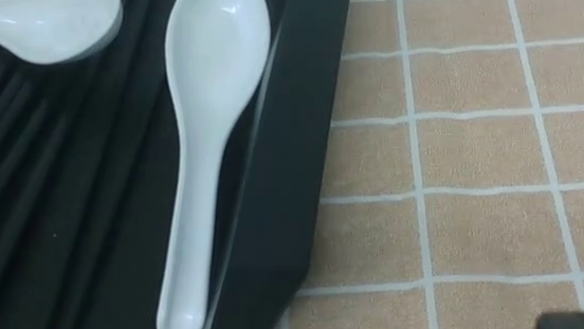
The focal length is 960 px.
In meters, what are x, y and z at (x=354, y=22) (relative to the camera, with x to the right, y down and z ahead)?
(0.028, -0.064, 0.428)

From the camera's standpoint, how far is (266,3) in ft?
1.426

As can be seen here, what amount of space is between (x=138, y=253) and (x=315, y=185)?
7.3cm

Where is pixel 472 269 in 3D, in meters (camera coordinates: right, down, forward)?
(0.061, 0.036, 0.326)

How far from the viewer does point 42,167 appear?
380mm

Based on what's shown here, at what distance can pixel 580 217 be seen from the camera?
33.4 cm

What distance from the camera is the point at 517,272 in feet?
1.057

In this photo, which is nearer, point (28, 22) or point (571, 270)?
point (571, 270)

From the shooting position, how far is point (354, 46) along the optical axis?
418mm

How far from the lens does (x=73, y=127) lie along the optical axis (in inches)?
15.67

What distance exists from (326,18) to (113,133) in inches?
3.89

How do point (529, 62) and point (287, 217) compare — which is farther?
point (529, 62)

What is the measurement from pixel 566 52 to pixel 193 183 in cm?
16.6

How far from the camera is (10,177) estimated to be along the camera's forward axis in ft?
1.244

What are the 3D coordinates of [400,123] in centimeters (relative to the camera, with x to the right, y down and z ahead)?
(4.3, -1.6, 38.0)

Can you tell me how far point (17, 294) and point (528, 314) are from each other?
0.176m

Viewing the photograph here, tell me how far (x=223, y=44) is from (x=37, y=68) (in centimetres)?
9.1

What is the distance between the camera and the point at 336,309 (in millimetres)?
323

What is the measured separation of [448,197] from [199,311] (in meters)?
0.101

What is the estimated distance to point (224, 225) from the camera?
337 mm
